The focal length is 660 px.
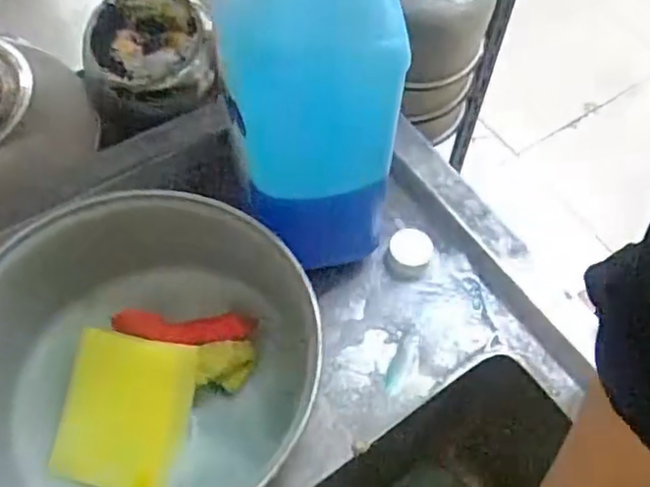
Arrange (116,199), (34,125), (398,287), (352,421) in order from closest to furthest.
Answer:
1. (116,199)
2. (352,421)
3. (398,287)
4. (34,125)

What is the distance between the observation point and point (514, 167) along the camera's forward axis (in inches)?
71.79

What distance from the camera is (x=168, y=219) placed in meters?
0.492

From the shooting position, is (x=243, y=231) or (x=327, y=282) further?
(x=327, y=282)

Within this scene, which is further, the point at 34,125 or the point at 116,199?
the point at 34,125

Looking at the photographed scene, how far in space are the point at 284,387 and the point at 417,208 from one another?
21.4cm

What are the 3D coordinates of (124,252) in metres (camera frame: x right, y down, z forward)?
(-0.151, 0.008, 0.516)

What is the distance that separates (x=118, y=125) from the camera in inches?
36.31

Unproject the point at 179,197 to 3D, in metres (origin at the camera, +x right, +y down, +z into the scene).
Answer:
(-0.102, -0.031, 0.481)

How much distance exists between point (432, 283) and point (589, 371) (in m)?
0.157

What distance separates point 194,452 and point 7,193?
1.565ft

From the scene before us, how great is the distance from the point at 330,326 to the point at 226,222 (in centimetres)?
14.7

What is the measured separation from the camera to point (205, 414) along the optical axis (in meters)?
0.512

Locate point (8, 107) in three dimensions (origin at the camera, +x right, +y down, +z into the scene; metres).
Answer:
(-0.387, -0.165, 0.856)

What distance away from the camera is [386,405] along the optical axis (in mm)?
545

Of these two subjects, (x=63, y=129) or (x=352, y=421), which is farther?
(x=63, y=129)

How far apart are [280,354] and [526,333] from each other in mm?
217

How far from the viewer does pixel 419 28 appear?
2.762 ft

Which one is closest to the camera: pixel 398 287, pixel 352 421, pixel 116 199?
pixel 116 199

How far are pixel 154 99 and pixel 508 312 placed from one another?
571 mm

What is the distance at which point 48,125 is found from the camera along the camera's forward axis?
0.882m

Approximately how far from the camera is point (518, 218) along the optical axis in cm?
194.7

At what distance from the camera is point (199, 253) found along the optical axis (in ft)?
1.704
